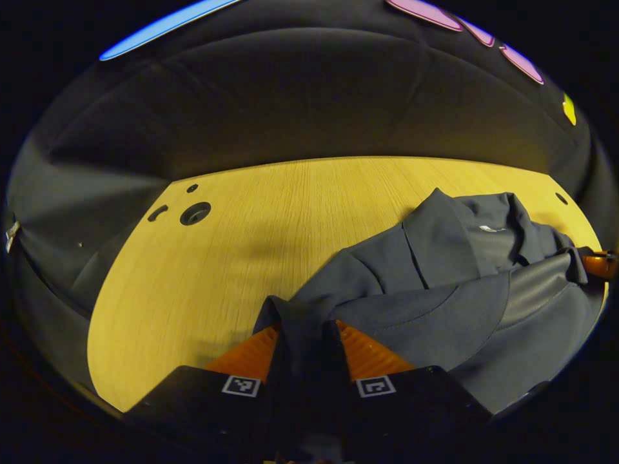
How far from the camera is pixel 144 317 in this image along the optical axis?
15.5 centimetres

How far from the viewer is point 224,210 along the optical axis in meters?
0.266

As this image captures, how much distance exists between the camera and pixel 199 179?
0.342 meters

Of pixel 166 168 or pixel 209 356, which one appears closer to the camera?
pixel 209 356

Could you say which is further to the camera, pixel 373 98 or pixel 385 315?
pixel 373 98

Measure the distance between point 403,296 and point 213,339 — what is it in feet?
0.546

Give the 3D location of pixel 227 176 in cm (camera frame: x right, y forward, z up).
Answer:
(-14.3, 33.2, 11.2)

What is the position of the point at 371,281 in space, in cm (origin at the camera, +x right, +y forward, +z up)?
(5.3, 16.7, -4.9)

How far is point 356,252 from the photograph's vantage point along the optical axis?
192 mm

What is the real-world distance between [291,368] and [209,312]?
110mm

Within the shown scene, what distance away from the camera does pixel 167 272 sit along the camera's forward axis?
7.80 inches

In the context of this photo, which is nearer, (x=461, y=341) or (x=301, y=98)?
(x=461, y=341)

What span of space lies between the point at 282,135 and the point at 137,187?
32.2 centimetres

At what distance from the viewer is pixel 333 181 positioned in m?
0.285

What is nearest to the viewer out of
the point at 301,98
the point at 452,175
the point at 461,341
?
the point at 461,341

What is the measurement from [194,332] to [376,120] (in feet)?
1.196

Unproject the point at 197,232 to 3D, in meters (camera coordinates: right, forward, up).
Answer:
(-0.146, 0.242, 0.000)

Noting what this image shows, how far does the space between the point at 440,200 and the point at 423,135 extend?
6.04 inches

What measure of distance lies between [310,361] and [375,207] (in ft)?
0.663

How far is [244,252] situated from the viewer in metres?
0.210

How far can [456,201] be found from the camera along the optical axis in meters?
0.208

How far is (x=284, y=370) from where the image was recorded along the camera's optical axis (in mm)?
79

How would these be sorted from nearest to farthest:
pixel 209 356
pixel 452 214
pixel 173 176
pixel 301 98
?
pixel 209 356
pixel 452 214
pixel 301 98
pixel 173 176
